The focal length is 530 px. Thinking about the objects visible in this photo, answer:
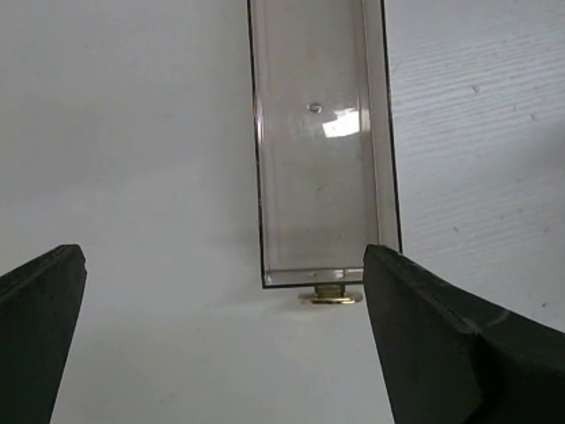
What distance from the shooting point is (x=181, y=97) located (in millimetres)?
361

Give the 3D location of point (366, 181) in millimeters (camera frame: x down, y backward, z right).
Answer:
(-21, -360, 55)

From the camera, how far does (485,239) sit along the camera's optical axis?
14.13 inches

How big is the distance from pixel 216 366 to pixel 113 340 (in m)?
0.074

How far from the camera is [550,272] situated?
1.176 ft

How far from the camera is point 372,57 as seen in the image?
36.0 cm

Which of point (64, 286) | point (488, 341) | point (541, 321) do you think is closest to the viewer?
point (488, 341)

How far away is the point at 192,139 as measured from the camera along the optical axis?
361mm

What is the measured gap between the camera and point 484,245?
14.13 inches

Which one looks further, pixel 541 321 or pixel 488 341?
pixel 541 321

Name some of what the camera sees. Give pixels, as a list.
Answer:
- long clear box [318,95]

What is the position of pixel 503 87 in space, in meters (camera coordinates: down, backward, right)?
(-0.082, -0.359, 0.145)

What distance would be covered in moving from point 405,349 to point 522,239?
10.92 inches

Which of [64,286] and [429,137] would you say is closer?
[64,286]

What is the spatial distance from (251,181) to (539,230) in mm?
191

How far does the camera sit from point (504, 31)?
14.15 inches

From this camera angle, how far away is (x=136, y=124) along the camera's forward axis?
1.185ft

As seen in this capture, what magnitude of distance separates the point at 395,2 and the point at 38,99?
25.7 cm
